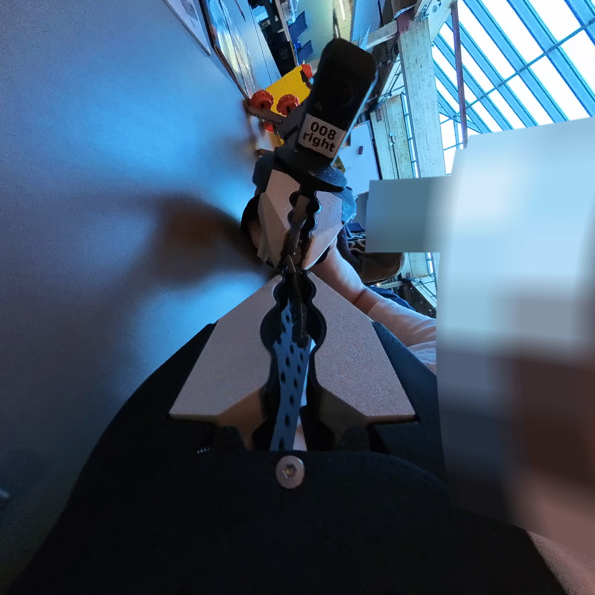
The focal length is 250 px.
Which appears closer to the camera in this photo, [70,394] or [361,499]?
[361,499]

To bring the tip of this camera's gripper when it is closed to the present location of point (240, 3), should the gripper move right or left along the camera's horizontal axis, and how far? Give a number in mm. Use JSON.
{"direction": "left", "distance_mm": 127}

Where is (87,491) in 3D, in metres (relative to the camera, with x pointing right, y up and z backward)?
(-0.043, -0.040, -0.051)

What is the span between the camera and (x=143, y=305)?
118mm

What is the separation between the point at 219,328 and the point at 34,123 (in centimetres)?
10.1

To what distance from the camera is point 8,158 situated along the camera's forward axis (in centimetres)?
8.2

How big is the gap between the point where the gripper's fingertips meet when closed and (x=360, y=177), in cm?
416.2

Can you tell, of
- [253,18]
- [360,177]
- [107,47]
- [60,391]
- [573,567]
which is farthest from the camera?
[360,177]

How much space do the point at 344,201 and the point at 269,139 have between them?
378 millimetres

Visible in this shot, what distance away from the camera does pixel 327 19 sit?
4999mm

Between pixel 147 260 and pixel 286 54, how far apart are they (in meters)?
5.074

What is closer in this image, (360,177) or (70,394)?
(70,394)

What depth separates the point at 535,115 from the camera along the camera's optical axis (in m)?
4.729

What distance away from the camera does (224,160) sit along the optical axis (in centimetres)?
25.6

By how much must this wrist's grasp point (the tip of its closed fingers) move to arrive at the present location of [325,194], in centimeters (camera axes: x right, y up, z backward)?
(2.5, 7.4, -6.1)

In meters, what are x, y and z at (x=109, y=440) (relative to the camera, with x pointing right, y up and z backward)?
(-0.045, -0.034, -0.059)

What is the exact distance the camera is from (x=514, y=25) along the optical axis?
429.9cm

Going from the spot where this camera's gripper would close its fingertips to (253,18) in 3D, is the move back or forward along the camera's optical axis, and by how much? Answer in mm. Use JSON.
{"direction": "forward", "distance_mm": 564}

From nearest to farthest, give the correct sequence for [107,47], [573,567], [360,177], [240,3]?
[107,47], [573,567], [240,3], [360,177]

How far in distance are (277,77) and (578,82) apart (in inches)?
232.65

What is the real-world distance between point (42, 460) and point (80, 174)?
0.105 m

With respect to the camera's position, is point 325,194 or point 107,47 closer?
point 107,47

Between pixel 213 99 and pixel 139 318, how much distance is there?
0.875 feet

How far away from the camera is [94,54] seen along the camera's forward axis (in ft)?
0.415

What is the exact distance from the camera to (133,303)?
4.46 inches

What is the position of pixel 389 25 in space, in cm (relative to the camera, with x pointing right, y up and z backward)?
(182.1, 537.8, -493.1)

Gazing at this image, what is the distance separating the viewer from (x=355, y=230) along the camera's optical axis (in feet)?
8.073
